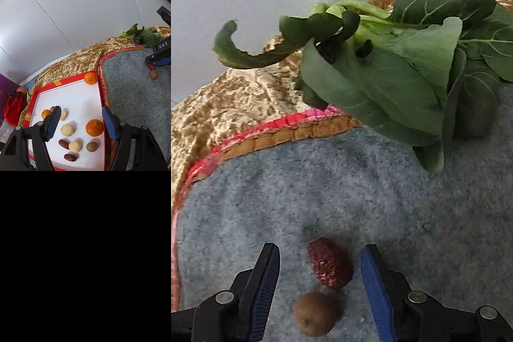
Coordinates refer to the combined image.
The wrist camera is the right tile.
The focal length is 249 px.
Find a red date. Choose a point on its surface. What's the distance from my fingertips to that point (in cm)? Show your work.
Where the fingertips would meet: at (320, 254), depth: about 12.9 cm
Red date: at (330, 262), depth: about 12.7 cm
Forward = object depth - fingertip depth = 12.7 - 12.9 = -0.2 cm
Right of the fingertips: about 0.5 cm
Down from the fingertips: about 0.4 cm
Straight-line distance = sqrt(forward^2 + right^2 + down^2) = sqrt((-0.2)^2 + 0.5^2 + 0.4^2) = 0.7 cm
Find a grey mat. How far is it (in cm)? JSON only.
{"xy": [473, 231], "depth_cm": 10.1}
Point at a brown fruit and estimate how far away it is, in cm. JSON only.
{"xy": [314, 313], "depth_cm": 12.0}
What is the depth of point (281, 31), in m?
0.083
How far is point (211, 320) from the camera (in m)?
0.063
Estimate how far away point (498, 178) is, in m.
0.097
